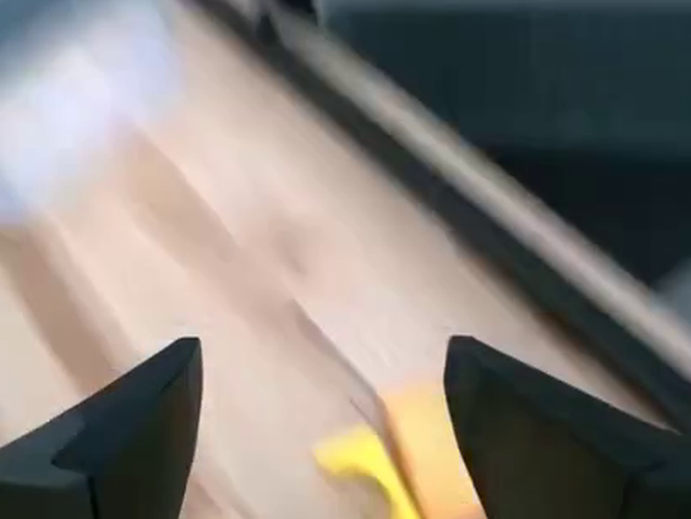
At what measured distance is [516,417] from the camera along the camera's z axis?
83 mm

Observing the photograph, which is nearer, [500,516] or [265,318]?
[500,516]

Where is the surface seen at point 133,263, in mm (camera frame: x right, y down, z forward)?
(-134, 3, 336)

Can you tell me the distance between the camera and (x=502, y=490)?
87 mm

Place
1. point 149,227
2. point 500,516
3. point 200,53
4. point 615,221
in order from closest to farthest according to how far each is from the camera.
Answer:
point 500,516
point 149,227
point 200,53
point 615,221

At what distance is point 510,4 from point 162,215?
0.625 m

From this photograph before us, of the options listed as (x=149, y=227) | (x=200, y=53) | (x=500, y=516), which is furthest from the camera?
(x=200, y=53)

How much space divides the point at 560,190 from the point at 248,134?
0.455m

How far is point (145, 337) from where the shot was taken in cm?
31.6

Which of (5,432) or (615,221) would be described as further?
(615,221)

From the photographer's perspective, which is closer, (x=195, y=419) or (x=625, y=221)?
(x=195, y=419)

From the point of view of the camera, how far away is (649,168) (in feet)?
2.297

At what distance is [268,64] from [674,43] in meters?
0.588

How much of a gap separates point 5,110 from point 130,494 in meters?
0.430

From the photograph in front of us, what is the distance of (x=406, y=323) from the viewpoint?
315 millimetres

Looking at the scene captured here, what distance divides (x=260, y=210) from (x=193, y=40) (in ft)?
0.536

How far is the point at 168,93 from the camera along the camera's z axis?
0.393 m

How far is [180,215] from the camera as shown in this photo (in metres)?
0.350

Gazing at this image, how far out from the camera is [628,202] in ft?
2.312

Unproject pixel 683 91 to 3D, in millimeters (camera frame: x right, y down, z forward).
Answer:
(398, -199, 708)

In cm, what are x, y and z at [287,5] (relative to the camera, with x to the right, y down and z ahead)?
(-4.3, -18.4, 40.1)

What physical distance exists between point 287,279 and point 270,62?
165 millimetres

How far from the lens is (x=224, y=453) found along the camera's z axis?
0.288m
